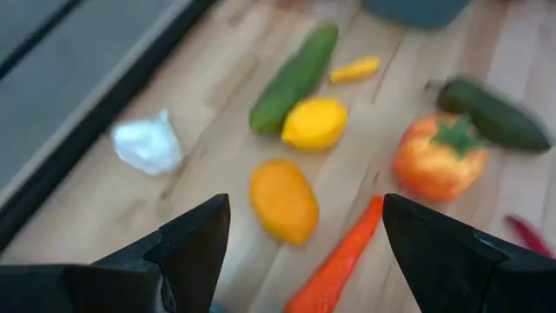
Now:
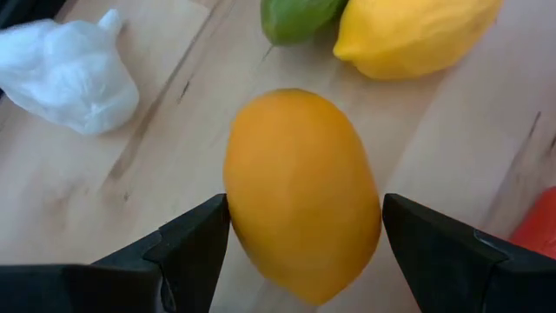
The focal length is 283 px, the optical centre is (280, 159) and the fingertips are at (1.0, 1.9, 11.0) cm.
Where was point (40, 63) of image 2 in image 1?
[147, 139]
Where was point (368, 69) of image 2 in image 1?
[297, 146]
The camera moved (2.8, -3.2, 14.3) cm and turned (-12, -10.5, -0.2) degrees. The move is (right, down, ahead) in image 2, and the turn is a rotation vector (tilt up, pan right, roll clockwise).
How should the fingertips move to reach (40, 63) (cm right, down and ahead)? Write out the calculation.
Match in image 1: (147, 139)
Lens distortion: small
With the camera's turn undone = (147, 139) rotated by (12, 10.5, 0.2) degrees = (203, 81)
Parallax in x = 203 − 40 = 163 px
Pixels from centre = 203 − 280 = -77 px
Depth = (focal length × move right − pixels from centre × move ahead) ÷ parallax = (283 × 2.8 − (-77) × 14.3) ÷ 163 = (792.4 − (-1101.1)) ÷ 163 = 1893.5 ÷ 163 = 11.6 cm
Right of the camera ≈ -10.0 cm
Down from the camera ≈ -4.0 cm
Offset = (right, down, depth) − fingertips = (-10.0, -4.0, 11.6) − (1.0, 1.9, 11.0) = (-11.0, -5.9, 0.6) cm
Would the fingertips close on that exact spot? no
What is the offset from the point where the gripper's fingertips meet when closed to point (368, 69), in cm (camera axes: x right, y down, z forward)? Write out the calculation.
Match in image 1: (297, 146)
Lens distortion: small, but there's too little parallax to triangulate reliably
Depth by eye ≈ 12.2 cm
Right of the camera = (x − centre x) × depth ÷ focal length = (368 − 280) × 12.2 ÷ 283 = 3.8 cm
Down from the camera = (y − centre y) × depth ÷ focal length = (69 − 159) × 12.2 ÷ 283 = -3.9 cm
Offset = (right, down, depth) − fingertips = (3.8, -3.9, 12.2) − (1.0, 1.9, 11.0) = (2.8, -5.8, 1.2) cm
Would the fingertips close on that exact spot? no
